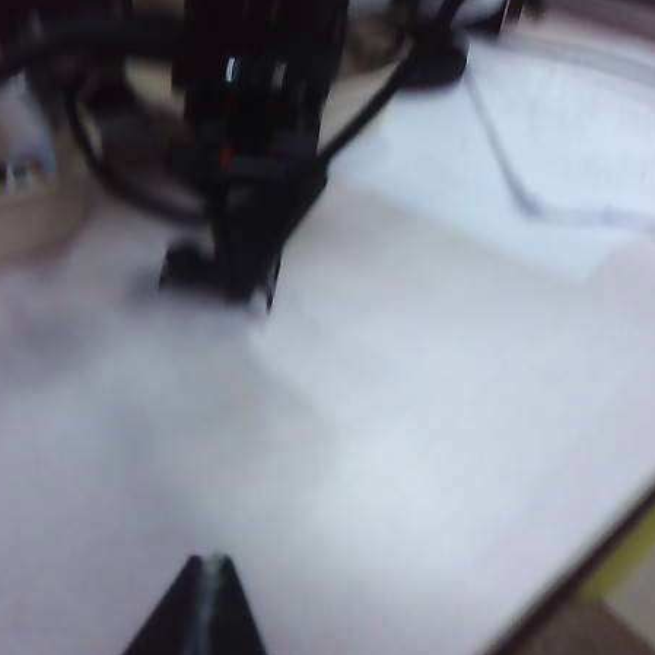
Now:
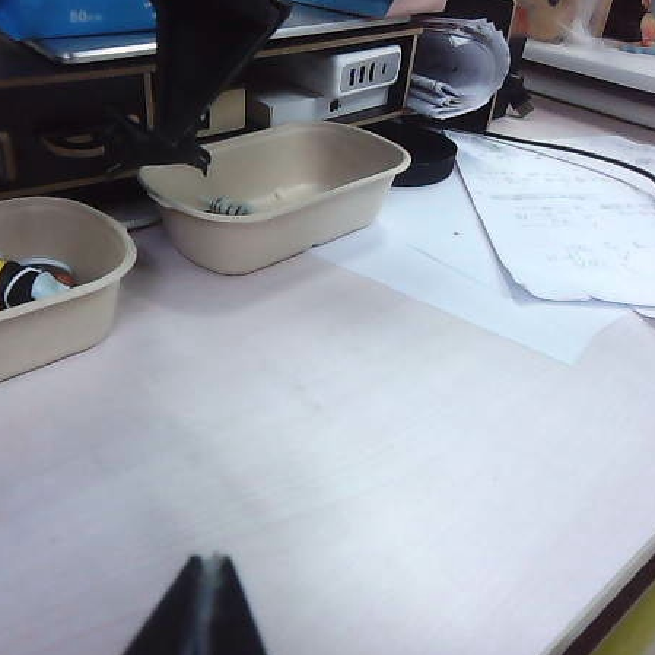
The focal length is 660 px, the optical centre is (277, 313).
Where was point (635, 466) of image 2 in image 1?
[644, 388]
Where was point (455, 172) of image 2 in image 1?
[466, 82]
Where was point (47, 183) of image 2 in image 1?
hidden
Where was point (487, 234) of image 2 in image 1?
[498, 146]
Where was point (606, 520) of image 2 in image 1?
[612, 442]
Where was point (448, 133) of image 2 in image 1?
[460, 40]
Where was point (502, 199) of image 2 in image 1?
[514, 109]
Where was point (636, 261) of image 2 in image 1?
[653, 178]
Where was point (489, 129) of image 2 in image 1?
[502, 35]
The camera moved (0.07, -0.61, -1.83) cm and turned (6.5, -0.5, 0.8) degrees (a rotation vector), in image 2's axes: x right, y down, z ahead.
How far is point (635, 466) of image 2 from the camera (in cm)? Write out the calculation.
Match in image 1: (644, 388)
Lens distortion: small
With the camera's turn undone = (644, 388) rotated by (-6.5, 0.5, -0.8) degrees = (660, 460)
Parallax in x = 660 − 635 = 25 px
Pixels from centre = 660 − 277 = 383 px
Depth = (focal length × move right − pixels from centre × move ahead) ÷ parallax = (660 × 0.07 − 383 × (-1.83)) ÷ 25 = (46.2 − (-700.89)) ÷ 25 = 747.09 ÷ 25 = 29.9 cm
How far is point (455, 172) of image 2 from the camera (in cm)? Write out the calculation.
Match in image 1: (466, 82)
Lens distortion: small
With the camera's turn undone = (466, 82) rotated by (-6.5, 0.5, -0.8) degrees = (463, 160)
Parallax in y = 160 − 172 = -12 px
Pixels from centre = 160 − 313 = -153 px
Depth = (focal length × move down − pixels from centre × move ahead) ÷ parallax = (660 × (-0.61) − (-153) × (-1.83)) ÷ (-12) = (-402.6 − 279.99) ÷ (-12) = -682.59 ÷ (-12) = 56.9 cm
